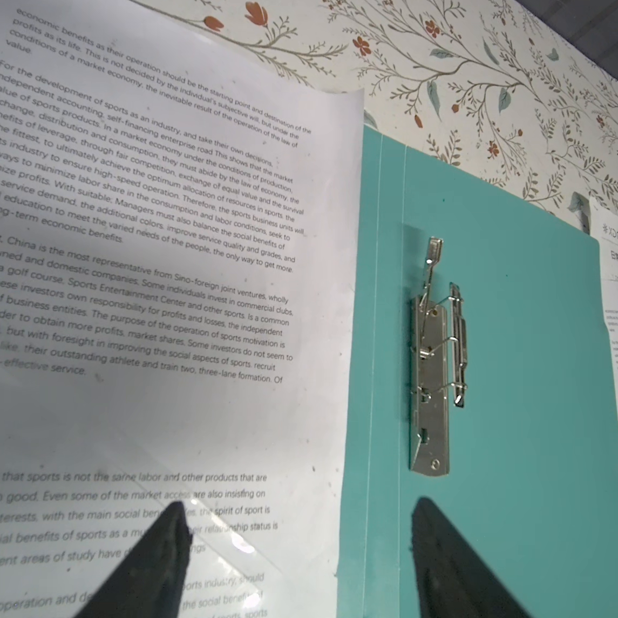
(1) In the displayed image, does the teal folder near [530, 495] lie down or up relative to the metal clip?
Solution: down
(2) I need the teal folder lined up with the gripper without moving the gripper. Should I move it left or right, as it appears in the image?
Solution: left
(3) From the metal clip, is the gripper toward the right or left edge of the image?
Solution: left
